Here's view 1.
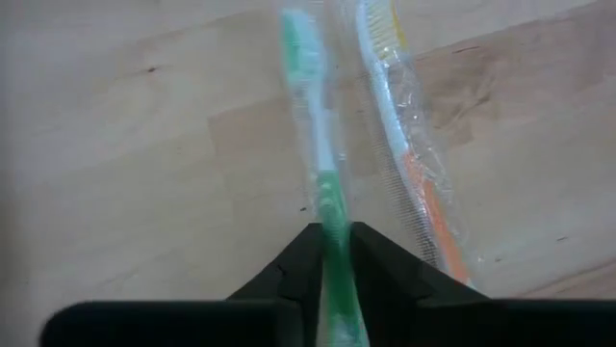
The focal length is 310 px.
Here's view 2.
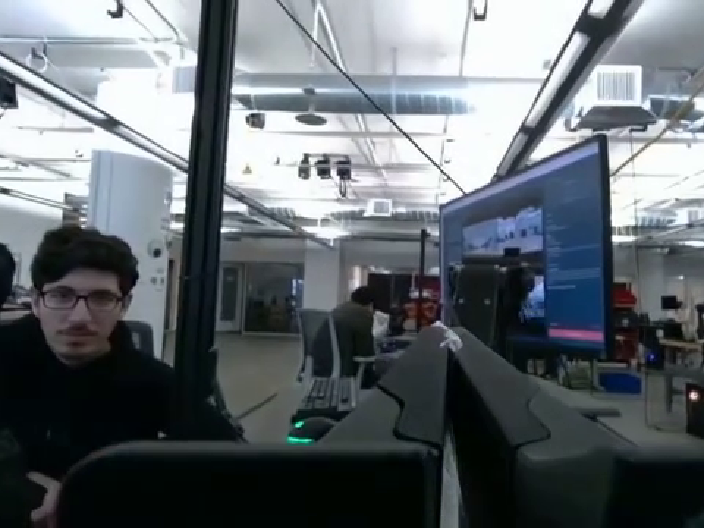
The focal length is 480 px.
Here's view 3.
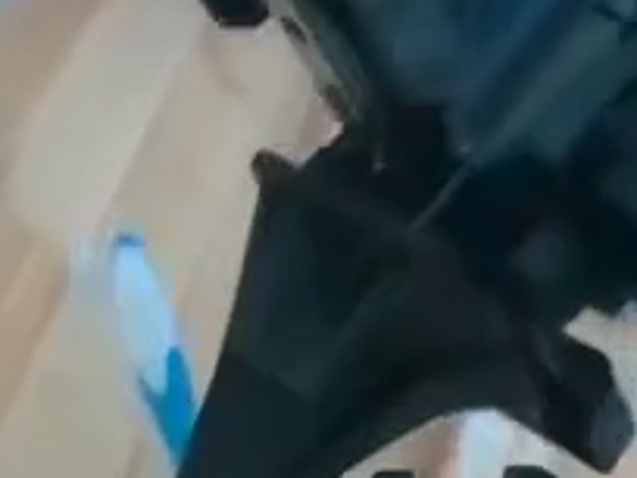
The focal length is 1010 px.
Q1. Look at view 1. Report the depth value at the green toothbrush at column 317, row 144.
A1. 12.4 centimeters

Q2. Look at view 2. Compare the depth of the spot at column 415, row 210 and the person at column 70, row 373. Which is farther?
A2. The spot at column 415, row 210

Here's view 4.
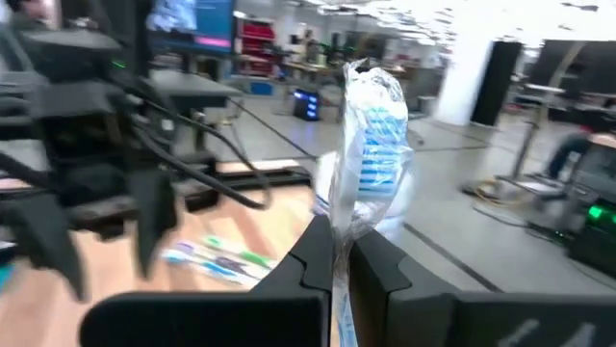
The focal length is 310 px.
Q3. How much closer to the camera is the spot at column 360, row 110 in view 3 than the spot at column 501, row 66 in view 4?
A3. 532.8 centimeters

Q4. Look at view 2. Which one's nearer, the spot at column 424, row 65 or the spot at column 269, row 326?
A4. The spot at column 424, row 65

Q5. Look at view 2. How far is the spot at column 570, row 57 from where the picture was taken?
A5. 218.2 centimeters

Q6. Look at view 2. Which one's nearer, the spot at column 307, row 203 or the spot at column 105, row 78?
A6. The spot at column 105, row 78

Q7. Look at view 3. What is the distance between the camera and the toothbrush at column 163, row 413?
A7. 36.3 centimeters

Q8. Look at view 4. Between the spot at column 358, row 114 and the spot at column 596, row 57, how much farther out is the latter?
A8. 258.0 centimeters

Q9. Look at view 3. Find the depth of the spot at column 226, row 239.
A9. 44.4 centimeters

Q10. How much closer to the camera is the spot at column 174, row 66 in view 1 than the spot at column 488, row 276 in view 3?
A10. 8.1 centimeters

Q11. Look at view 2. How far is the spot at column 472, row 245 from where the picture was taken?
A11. 127.8 centimeters

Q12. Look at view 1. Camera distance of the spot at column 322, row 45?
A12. 13.4 centimeters

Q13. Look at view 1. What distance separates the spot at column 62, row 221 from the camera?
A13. 11.5 centimeters

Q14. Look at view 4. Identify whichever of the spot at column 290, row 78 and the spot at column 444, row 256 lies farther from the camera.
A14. The spot at column 290, row 78

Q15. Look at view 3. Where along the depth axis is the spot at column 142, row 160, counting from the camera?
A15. 44.1 centimeters

